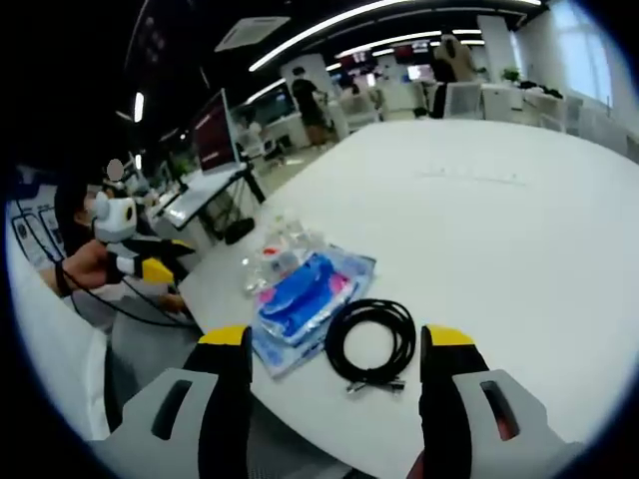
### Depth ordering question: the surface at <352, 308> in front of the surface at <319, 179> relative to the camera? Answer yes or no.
yes

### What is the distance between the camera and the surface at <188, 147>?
131.9 inches

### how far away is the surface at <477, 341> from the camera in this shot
6.8 inches

